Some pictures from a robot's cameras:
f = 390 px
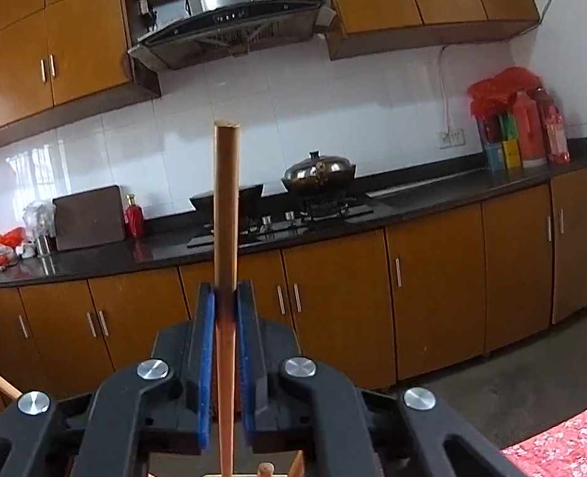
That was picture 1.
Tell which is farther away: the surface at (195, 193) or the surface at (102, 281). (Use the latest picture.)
The surface at (195, 193), I'd say.
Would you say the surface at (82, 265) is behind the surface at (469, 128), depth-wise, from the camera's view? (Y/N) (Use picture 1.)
N
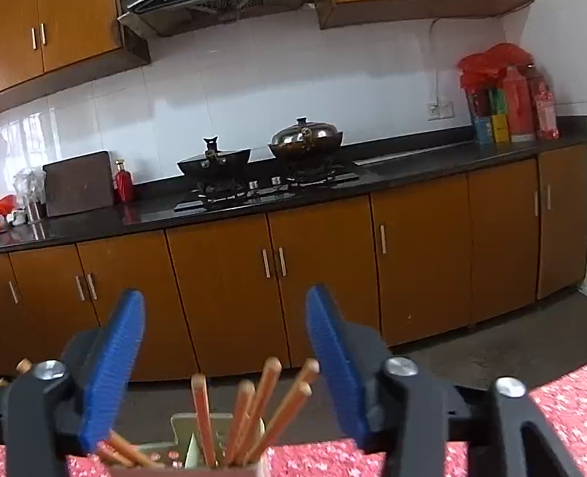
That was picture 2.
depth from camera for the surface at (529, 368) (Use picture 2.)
It's 125 centimetres away.
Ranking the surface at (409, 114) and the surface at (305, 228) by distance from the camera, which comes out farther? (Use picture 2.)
The surface at (409, 114) is the farther one.
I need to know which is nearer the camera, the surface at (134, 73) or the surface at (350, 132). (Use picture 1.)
The surface at (134, 73), by the look of it.
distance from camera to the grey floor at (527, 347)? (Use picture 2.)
Estimated at 136 centimetres.
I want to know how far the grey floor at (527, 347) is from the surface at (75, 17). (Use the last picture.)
About 238 centimetres, straight-line.
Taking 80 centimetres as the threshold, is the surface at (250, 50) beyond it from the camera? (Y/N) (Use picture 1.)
Y
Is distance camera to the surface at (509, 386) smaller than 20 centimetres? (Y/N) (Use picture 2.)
Y
